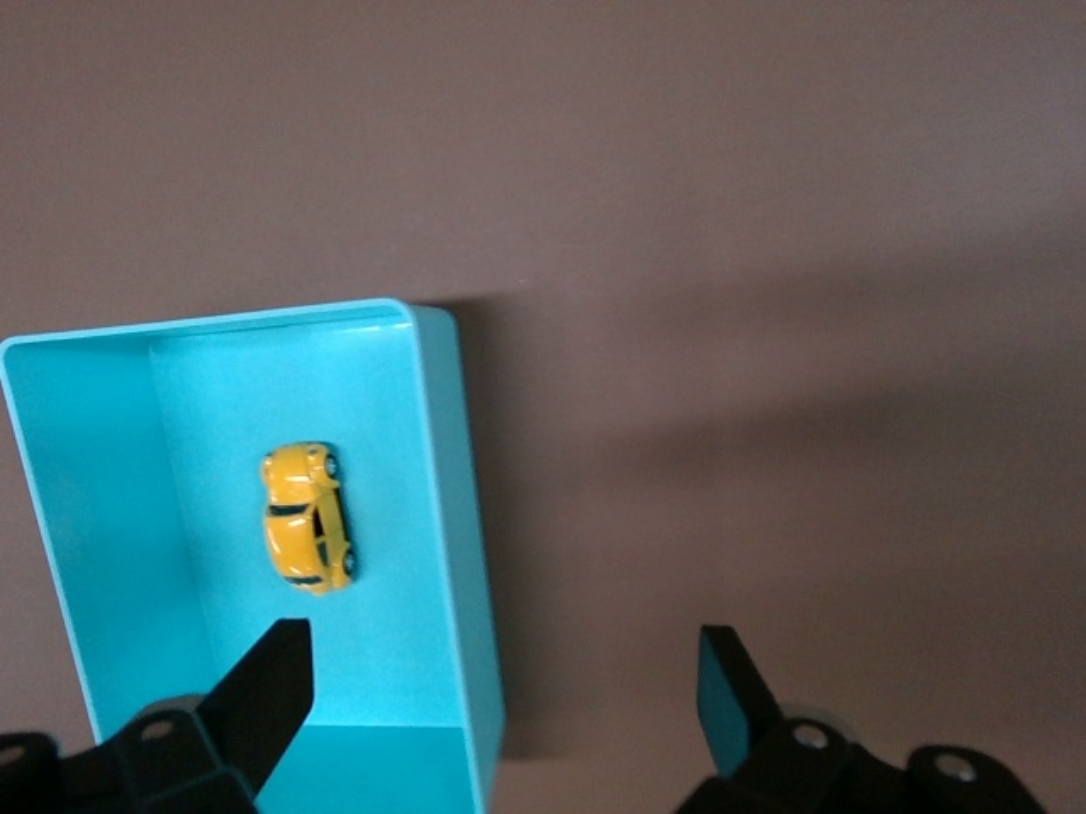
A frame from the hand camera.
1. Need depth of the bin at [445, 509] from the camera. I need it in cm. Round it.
Approximately 34 cm.
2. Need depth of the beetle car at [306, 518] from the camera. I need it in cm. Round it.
Approximately 42 cm.
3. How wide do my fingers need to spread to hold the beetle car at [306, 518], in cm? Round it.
Approximately 5 cm.
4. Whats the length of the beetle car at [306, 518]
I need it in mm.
Approximately 102 mm.
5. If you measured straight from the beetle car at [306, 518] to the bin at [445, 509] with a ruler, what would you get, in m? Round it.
Approximately 0.13 m.
